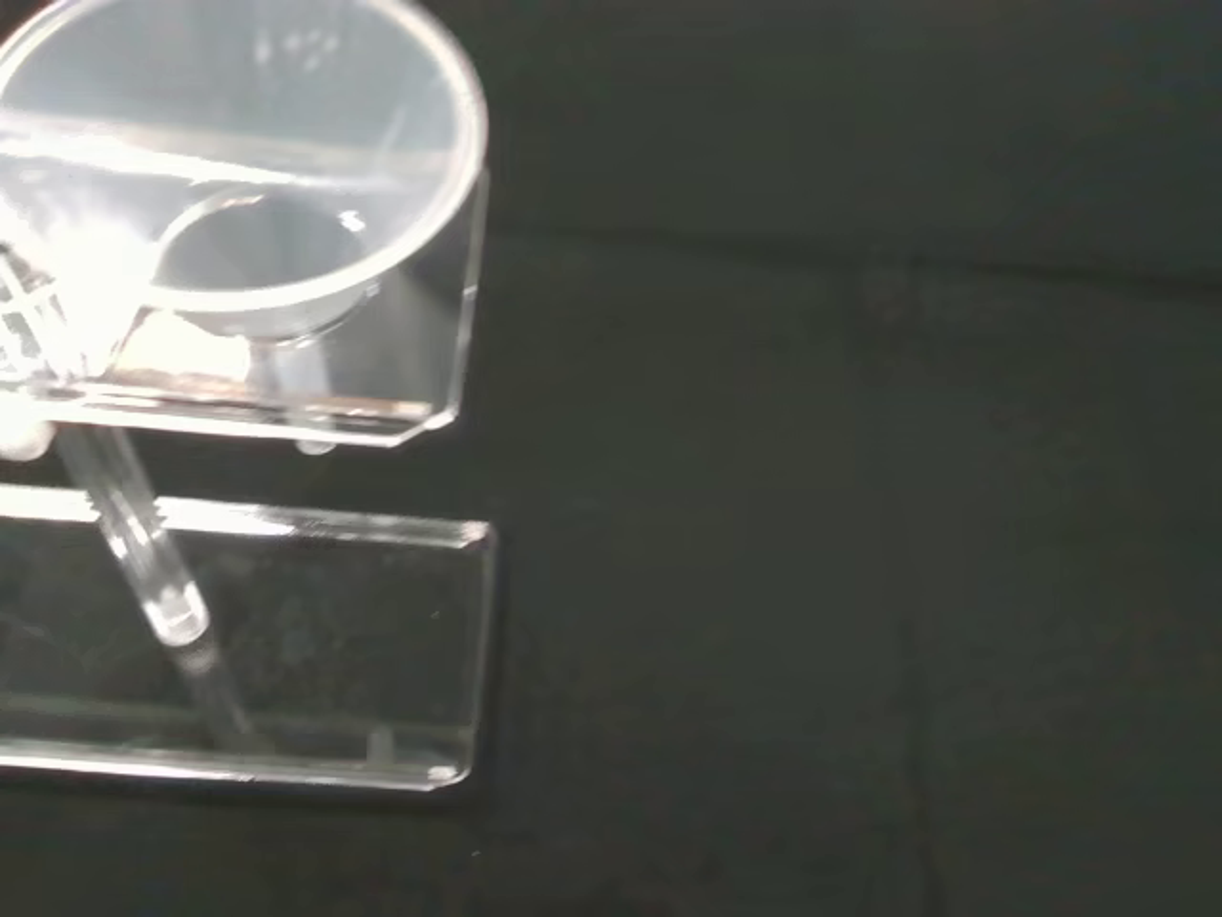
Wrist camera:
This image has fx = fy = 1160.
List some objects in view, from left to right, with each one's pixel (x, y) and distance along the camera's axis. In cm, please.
- clear plastic tube: [102, 461]; 30.8 cm
- clear plastic cup: [230, 167]; 24.6 cm

